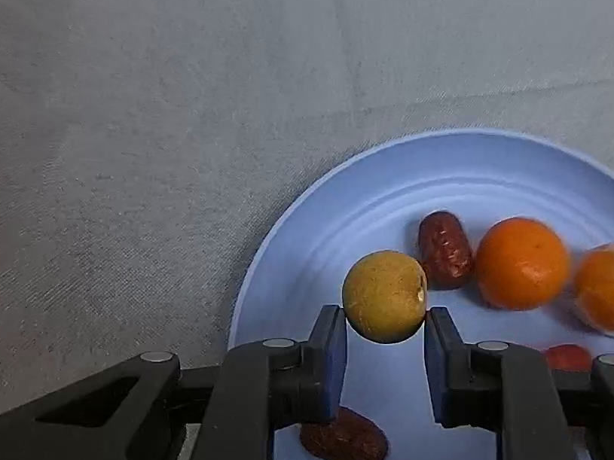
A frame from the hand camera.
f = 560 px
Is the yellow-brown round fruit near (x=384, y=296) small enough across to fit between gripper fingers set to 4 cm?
yes

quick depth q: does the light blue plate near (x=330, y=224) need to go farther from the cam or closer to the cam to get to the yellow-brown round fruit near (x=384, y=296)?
closer

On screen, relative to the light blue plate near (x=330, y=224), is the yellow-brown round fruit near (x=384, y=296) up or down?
down

